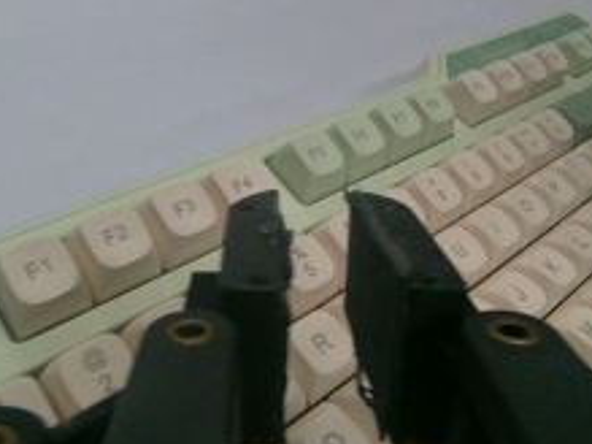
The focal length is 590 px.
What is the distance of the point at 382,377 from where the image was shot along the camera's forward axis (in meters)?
0.085

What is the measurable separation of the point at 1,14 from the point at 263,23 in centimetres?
12.0

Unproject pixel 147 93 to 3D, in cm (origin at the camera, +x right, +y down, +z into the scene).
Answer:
(-5.9, -5.1, 23.1)

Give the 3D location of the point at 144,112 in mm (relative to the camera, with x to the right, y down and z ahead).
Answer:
(-58, -42, 223)

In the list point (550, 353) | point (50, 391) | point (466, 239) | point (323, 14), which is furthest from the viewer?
point (323, 14)

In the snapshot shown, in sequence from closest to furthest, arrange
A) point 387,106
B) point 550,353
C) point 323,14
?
point 550,353
point 387,106
point 323,14

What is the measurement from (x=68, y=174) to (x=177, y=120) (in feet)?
0.165

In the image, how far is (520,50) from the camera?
10.71 inches

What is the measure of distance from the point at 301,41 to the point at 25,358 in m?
0.216

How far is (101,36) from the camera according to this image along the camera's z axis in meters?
0.247

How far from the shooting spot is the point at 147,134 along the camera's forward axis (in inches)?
8.50

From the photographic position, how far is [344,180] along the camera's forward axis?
178 mm

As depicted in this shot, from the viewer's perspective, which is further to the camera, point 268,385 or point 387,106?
point 387,106

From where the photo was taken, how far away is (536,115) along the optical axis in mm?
227

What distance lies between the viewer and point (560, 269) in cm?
17.9

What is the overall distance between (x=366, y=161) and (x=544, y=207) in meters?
0.063

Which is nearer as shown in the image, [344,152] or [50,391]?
[50,391]

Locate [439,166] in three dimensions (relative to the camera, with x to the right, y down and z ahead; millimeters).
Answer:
(45, -18, 191)

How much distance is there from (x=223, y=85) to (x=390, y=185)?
0.098 m

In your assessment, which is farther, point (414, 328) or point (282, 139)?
point (282, 139)

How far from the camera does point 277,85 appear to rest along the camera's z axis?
0.850 feet

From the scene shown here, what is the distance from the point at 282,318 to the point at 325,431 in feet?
0.184

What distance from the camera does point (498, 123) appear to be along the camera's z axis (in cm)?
22.7
